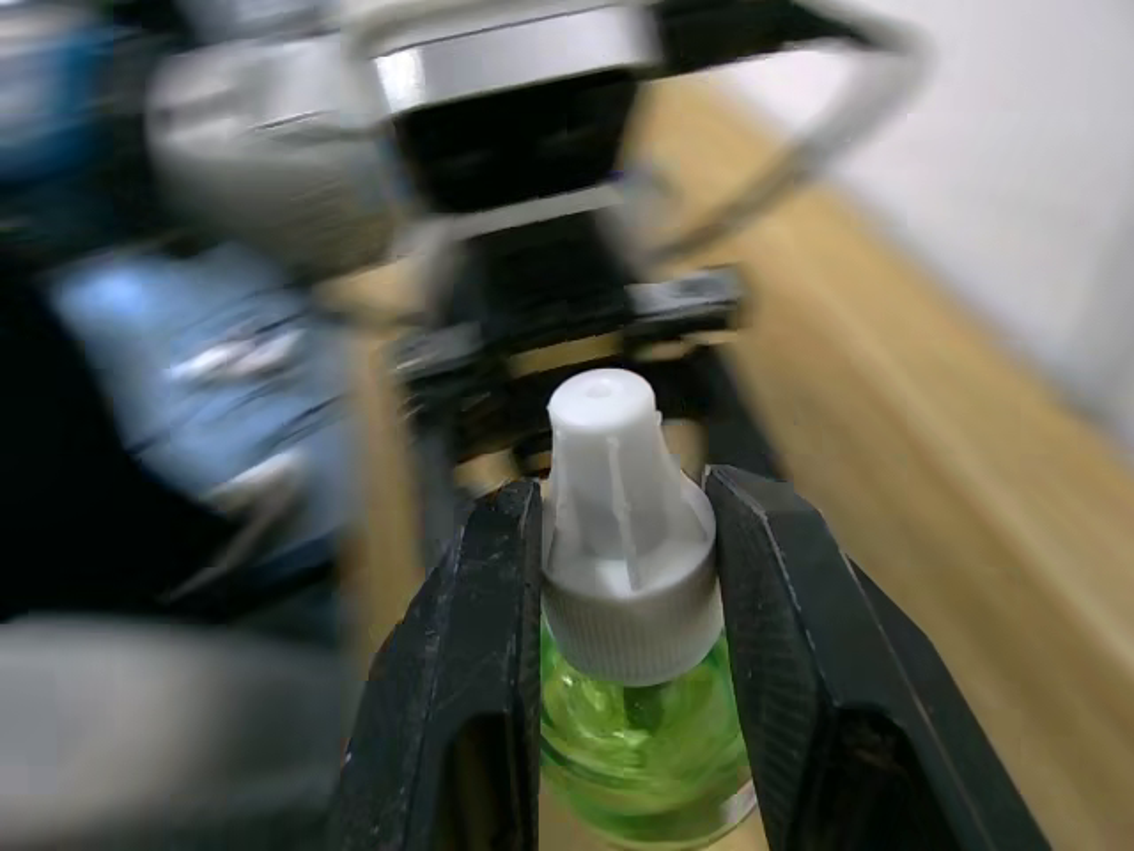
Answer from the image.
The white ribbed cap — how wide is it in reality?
0.9 inches

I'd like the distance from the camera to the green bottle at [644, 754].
4.0 inches

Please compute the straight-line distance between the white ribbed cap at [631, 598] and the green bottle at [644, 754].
1.2 inches

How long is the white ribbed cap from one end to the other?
1.7 inches

